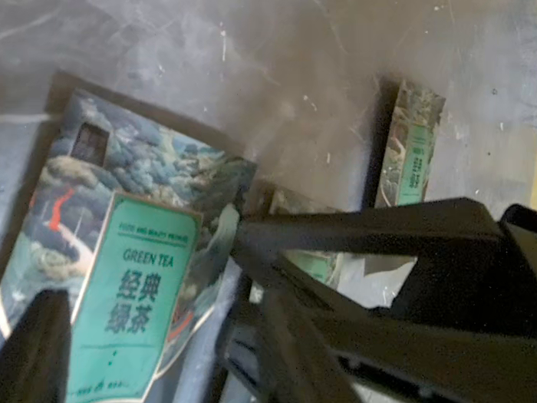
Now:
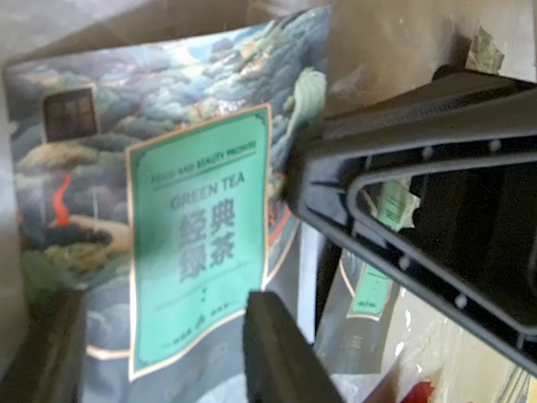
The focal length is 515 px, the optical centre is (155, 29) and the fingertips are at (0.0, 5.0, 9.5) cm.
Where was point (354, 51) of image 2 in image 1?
[245, 140]
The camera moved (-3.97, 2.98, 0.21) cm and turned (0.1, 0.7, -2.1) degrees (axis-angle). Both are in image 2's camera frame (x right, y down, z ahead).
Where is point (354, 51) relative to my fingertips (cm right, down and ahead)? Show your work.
In image 1: (245, 140)
Lens distortion: small
With the camera's turn undone = (245, 140) rotated by (-0.1, -0.7, 2.1) degrees = (234, 144)
Parallax in x = 234 - 354 = -120 px
Pixels from centre = 234 - 155 = 79 px
Depth = (focal length × move right - pixels from centre × move ahead) / parallax = (515 × (-3.97) - 79 × 0.21) / (-120) = (-2044.55 - 16.59) / (-120) = -2061.14 / (-120) = 17.2 cm
Right of the camera = (x - centre x) × depth / focal length = (354 - 155) × 17.2 / 515 = 6.6 cm
Down from the camera = (y - centre y) × depth / focal length = (51 - 29) × 17.2 / 515 = 0.7 cm
Offset = (right, down, depth) - fingertips = (6.6, 0.7, 17.2) - (0.0, 5.0, 9.5) = (6.6, -4.3, 7.7) cm
Between the fingers? no
